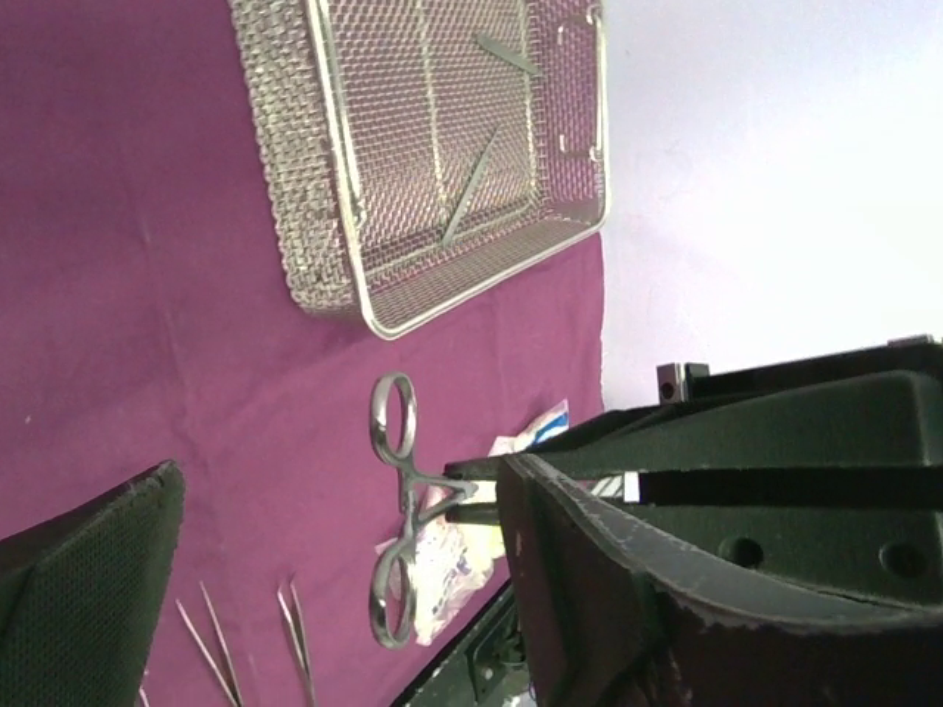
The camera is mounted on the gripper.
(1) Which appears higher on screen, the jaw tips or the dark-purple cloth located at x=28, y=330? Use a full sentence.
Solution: In the camera image, the dark-purple cloth located at x=28, y=330 appears higher than the jaw tips.
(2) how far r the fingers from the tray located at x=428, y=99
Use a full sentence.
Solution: The separation between the fingertips and the tray measures 38.3 cm.
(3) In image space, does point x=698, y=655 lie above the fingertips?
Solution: No.
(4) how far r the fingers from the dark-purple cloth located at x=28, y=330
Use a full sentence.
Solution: The separation between the fingertips and the dark-purple cloth measures 19.5 cm.
